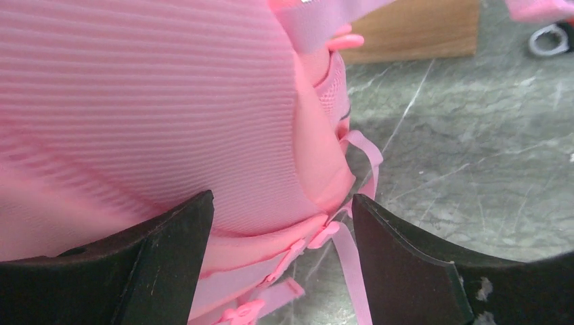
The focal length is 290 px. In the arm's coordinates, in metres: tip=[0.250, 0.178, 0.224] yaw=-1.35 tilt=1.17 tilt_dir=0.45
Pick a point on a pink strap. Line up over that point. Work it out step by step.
Pink strap: at (321, 19)
Spot straight below the gripper: (377, 217)
Offset right in the image ≈ 0.032 m (measured in the arm's xy plane; from this camera angle, the point appears left of the landing spot)
Offset up in the image ≈ 0.078 m
Image right, in the arm's axes = (cos(yaw), sin(yaw)) = (cos(-1.35), sin(-1.35)) = (0.219, -0.976)
Image up, in the arm's axes = (-sin(yaw), cos(yaw)) = (0.976, 0.219)
Move = offset right × image right + offset up × image up = 0.032 × (0.219, -0.976) + 0.078 × (0.976, 0.219) = (0.083, -0.014) m
New position = tip + move = (0.250, 0.178) + (0.083, -0.014) = (0.333, 0.164) m
Length of the move = √(0.083² + (-0.014)²) = 0.084 m
Lined up before the move (within 0.02 m)? 0.084 ≥ 0.02, so no
